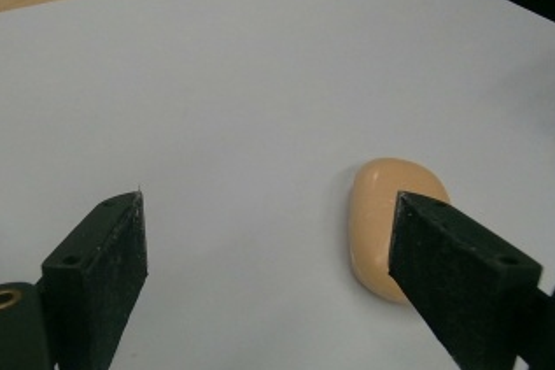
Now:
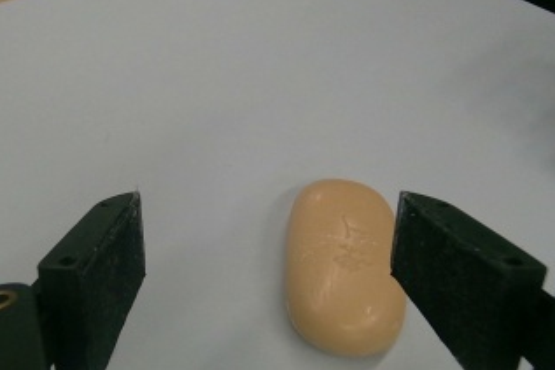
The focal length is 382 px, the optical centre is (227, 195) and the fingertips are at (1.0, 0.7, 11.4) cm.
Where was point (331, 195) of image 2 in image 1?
[388, 172]
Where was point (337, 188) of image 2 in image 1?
[393, 166]
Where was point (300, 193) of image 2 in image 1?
[360, 169]
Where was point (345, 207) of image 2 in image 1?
[402, 181]
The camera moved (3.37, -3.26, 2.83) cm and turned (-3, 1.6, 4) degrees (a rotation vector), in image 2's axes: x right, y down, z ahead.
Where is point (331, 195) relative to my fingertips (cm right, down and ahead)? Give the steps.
Same point in image 1: (388, 172)
Lens distortion: small
Without the rotation = (388, 172) rotated by (3, -1.6, -4) degrees = (374, 141)
Parallax in y = 141 - 195 = -54 px
Pixels from centre = 141 - 195 = -54 px
Depth = (focal length * move down - pixels from centre * move ahead) / parallax = (382 * (-3.26) - (-54) * 2.83) / (-54) = (-1245.32 - (-152.82)) / (-54) = -1092.5 / (-54) = 20.2 cm
Right of the camera = (x - centre x) * depth / focal length = (331 - 227) * 20.2 / 382 = 5.5 cm
Down from the camera = (y - centre y) * depth / focal length = (195 - 195) * 20.2 / 382 = 0.0 cm
From the fingertips = (right, down, depth) - fingertips = (5.5, 0.0, 20.2) - (1.0, 0.7, 11.4) = (4.5, -0.7, 8.8) cm
Between the fingers? no
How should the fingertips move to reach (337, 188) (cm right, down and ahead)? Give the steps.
Same point in image 1: (393, 166)
Lens distortion: small
Without the rotation = (393, 166) rotated by (3, -1.6, -4) degrees = (378, 135)
Parallax in y = 135 - 188 = -53 px
Pixels from centre = 135 - 195 = -60 px
Depth = (focal length * move down - pixels from centre * move ahead) / parallax = (382 * (-3.26) - (-60) * 2.83) / (-53) = (-1245.32 - (-169.8)) / (-53) = -1075.52 / (-53) = 20.3 cm
Right of the camera = (x - centre x) * depth / focal length = (337 - 227) * 20.3 / 382 = 5.8 cm
Down from the camera = (y - centre y) * depth / focal length = (188 - 195) * 20.3 / 382 = -0.4 cm
From the fingertips = (right, down, depth) - fingertips = (5.8, -0.4, 20.3) - (1.0, 0.7, 11.4) = (4.8, -1.1, 8.9) cm
Between the fingers? no
